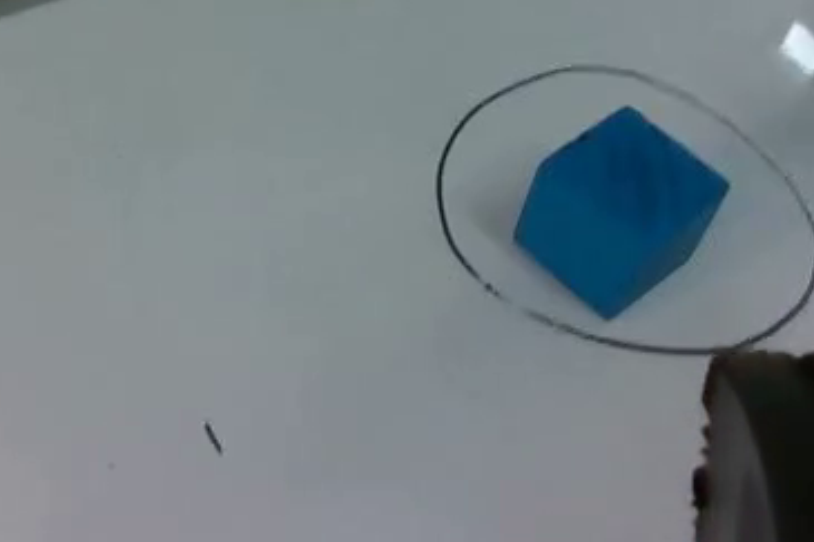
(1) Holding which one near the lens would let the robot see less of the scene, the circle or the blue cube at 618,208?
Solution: The circle.
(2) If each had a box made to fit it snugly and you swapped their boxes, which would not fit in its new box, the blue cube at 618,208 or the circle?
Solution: The circle.
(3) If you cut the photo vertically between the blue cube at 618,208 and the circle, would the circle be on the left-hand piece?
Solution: No.
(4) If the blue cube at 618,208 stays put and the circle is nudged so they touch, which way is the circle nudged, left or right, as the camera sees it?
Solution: Left.
